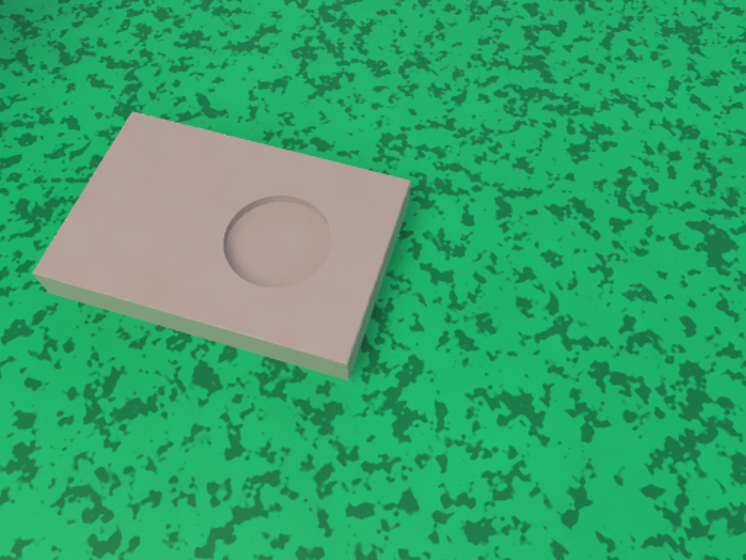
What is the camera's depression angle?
roughly 61°
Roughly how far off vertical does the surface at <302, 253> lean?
roughly 90°
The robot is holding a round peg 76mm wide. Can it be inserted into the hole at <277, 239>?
no
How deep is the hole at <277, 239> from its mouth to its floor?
roughly 4mm
